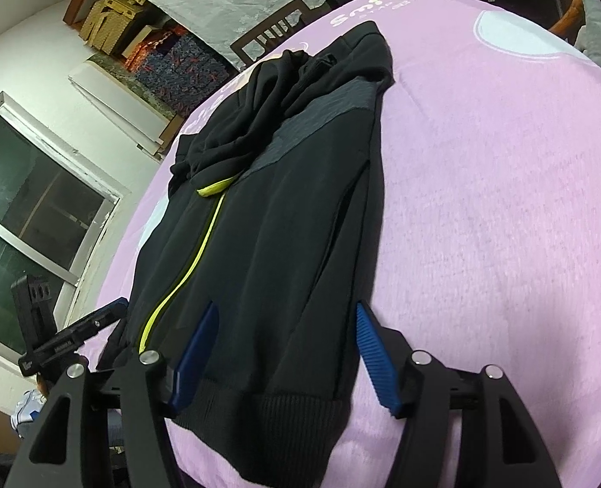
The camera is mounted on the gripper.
how far the ribbed hem seen at x=287, y=413 from the point at x=242, y=343
(in centimetres) Format: JSON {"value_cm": 5.1}
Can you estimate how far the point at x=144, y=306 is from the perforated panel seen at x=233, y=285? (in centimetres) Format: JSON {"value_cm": null}
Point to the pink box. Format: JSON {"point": null}
